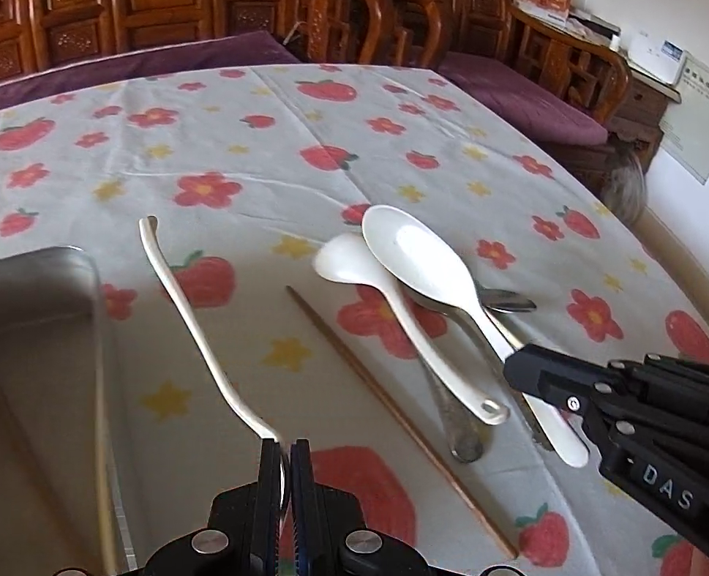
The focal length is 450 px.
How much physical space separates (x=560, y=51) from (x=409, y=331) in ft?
4.478

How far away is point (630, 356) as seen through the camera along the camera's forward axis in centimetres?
31.1

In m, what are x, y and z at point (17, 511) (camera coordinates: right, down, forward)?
(-0.157, 0.104, 0.149)

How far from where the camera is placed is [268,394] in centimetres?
22.9

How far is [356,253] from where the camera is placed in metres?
0.286

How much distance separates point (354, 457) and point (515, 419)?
0.338 feet

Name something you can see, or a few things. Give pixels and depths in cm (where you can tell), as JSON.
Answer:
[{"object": "tablecloth", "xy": [214, 151], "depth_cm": 39.5}, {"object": "cream plastic fork", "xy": [190, 320]}]

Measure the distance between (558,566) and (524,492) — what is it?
0.156 ft

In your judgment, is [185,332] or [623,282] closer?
[185,332]

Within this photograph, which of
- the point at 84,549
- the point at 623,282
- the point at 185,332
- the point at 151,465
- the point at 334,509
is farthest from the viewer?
the point at 623,282

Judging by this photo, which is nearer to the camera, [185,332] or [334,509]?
[334,509]

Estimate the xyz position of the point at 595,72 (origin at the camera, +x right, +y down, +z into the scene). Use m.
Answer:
(0.760, -0.676, 1.133)

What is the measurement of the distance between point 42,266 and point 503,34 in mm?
1635

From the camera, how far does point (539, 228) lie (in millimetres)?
406

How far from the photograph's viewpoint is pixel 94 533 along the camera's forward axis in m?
0.154

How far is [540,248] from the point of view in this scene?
0.380 meters

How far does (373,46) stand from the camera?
72.8 centimetres

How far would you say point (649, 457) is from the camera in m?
0.112
